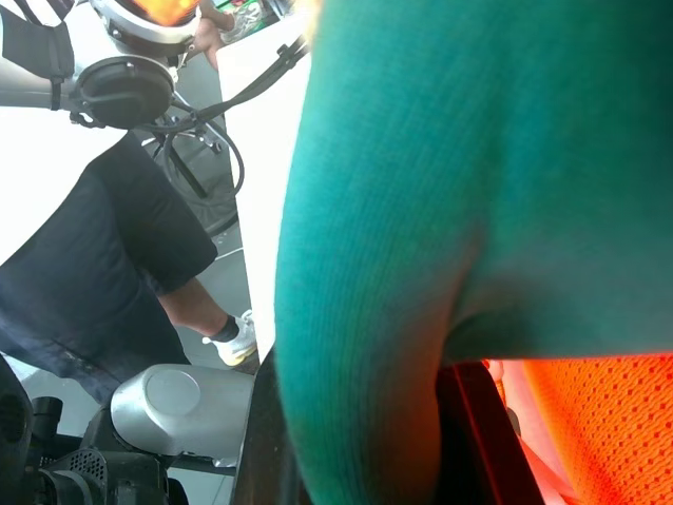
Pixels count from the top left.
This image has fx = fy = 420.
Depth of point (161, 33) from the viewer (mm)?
283 mm

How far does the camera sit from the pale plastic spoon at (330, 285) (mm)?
no pale plastic spoon in this image

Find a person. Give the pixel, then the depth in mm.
(93, 241), 580 mm

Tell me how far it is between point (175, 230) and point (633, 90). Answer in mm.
817 mm

